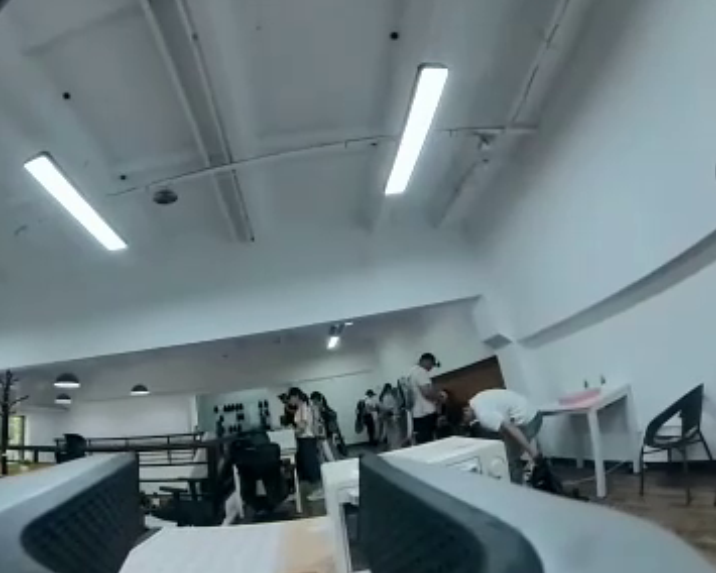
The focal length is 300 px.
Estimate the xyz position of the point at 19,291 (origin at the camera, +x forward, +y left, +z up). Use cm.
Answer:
(279.6, 512.4, 2.9)

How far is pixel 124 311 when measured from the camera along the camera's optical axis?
10.217 feet

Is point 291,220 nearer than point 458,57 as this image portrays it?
No

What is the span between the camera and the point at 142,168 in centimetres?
237.1

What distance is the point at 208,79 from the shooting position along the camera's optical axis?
1.825 metres

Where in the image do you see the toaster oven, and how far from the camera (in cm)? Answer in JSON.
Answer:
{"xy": [339, 513], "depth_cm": 57.0}

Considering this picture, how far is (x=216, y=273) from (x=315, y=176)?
1704 mm

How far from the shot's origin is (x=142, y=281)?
130.53 inches

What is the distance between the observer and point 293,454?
3.447m

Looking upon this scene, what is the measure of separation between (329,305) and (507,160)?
8.478 feet

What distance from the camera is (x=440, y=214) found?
415.5 cm

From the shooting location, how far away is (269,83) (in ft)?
7.064

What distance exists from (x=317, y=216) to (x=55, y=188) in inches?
116.29

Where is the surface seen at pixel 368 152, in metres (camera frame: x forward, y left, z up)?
(3.138, -0.154, 1.372)

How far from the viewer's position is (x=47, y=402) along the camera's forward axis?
3.263 metres

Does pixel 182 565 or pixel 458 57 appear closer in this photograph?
pixel 182 565

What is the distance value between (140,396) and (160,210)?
331.6 centimetres

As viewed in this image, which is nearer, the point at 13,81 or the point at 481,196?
the point at 13,81
